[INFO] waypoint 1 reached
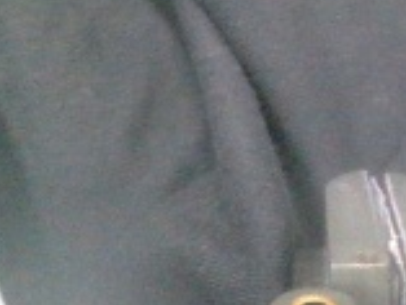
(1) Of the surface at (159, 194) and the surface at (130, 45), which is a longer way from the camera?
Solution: the surface at (130, 45)
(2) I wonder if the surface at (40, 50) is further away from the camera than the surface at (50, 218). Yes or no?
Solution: yes
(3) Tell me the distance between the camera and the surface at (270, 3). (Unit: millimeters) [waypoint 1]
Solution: 156 millimetres
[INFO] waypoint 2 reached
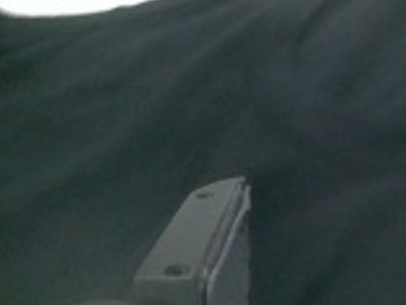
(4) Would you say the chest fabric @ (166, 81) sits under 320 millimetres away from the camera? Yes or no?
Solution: yes
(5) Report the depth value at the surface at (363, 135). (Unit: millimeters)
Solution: 190 millimetres
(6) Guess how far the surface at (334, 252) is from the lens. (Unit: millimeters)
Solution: 170 millimetres
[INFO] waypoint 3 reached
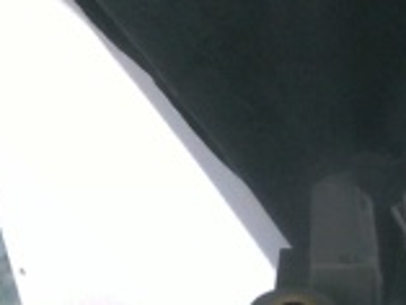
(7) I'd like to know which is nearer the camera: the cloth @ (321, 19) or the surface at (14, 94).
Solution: the cloth @ (321, 19)
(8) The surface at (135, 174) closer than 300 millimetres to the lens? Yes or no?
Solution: yes
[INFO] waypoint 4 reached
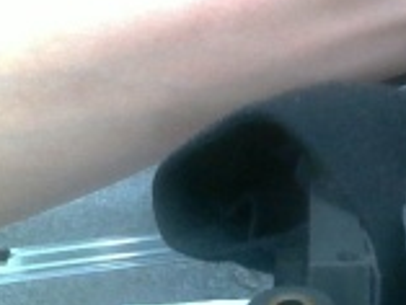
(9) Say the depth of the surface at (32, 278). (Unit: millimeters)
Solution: 1262 millimetres
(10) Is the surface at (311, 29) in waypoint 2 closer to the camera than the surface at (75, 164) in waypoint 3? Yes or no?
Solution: no
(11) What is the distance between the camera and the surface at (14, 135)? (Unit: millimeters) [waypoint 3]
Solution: 181 millimetres
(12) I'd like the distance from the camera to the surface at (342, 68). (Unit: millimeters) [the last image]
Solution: 175 millimetres
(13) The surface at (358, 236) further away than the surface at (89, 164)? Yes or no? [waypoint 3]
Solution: no
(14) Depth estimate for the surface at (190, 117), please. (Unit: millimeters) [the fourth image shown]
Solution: 175 millimetres
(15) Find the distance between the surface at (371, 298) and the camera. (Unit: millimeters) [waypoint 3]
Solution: 74 millimetres
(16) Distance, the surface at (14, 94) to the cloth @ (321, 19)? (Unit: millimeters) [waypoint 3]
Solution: 97 millimetres
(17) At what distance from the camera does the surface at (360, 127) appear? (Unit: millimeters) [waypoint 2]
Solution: 191 millimetres
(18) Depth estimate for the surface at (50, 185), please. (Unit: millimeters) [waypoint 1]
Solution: 143 millimetres
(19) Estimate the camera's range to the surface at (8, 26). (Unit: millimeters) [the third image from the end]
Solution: 285 millimetres
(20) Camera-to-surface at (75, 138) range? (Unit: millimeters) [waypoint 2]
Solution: 232 millimetres
